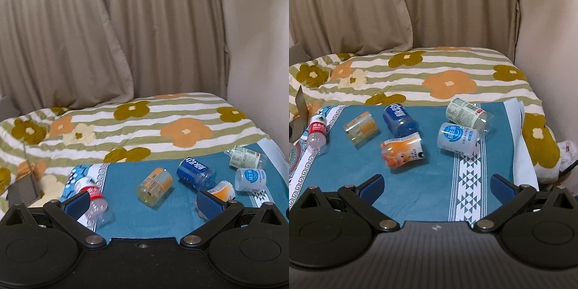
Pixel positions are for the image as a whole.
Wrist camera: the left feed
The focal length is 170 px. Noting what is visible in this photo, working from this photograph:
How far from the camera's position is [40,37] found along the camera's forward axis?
101.0 cm

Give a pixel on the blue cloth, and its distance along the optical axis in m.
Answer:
(129,220), 0.359 m

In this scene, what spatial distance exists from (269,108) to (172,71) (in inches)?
34.91

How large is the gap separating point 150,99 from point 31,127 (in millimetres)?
990

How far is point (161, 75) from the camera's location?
1.411 meters

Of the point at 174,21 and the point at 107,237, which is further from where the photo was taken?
the point at 174,21

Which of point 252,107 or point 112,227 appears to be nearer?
point 112,227

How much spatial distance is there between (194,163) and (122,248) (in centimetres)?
36.5

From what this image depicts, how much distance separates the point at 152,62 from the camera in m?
1.338

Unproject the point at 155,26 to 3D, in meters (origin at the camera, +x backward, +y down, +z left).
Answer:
(-1.126, -0.980, -0.094)

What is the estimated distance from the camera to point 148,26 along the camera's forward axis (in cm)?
111.7

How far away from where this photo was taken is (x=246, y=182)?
0.336 meters

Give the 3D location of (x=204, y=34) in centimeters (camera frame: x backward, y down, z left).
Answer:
(-115.6, -97.8, -52.4)

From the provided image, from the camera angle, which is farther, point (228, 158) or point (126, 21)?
point (126, 21)

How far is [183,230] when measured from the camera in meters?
0.321

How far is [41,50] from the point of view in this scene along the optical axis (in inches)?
42.96

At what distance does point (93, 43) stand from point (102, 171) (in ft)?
3.680

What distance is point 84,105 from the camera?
1494mm
